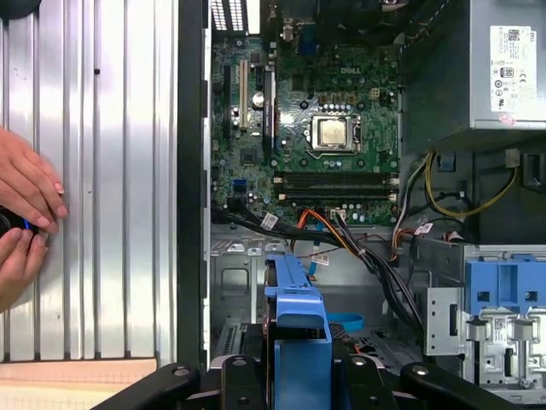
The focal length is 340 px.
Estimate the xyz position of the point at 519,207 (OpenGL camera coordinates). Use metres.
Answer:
(0.275, 0.002, -0.370)

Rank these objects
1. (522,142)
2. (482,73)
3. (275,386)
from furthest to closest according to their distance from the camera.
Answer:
(522,142) → (482,73) → (275,386)

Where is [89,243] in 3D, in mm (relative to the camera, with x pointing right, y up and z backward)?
(-245, -44, -452)

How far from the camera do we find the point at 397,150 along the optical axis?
1.459 ft

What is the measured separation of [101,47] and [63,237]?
26.2 centimetres

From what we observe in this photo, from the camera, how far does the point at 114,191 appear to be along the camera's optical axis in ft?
1.489

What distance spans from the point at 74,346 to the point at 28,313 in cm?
7.6

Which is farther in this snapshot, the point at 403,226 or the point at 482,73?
the point at 403,226

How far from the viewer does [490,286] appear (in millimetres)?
291

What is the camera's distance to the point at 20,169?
41.4 cm

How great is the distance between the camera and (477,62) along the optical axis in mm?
303

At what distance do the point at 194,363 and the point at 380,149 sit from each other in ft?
1.104

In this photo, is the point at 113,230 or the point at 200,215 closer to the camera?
the point at 200,215

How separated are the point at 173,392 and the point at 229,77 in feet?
1.324

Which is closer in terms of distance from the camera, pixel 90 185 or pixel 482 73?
pixel 482 73

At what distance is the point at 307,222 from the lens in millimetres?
423

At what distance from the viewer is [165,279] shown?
0.454 meters

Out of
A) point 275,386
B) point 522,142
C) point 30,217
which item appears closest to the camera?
point 275,386

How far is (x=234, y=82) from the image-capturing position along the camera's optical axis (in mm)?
435

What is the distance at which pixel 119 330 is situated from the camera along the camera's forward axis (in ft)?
1.488

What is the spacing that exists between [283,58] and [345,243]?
252 millimetres

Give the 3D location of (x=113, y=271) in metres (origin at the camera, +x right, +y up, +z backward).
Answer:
(-0.212, -0.082, -0.453)

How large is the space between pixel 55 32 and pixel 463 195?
23.35 inches
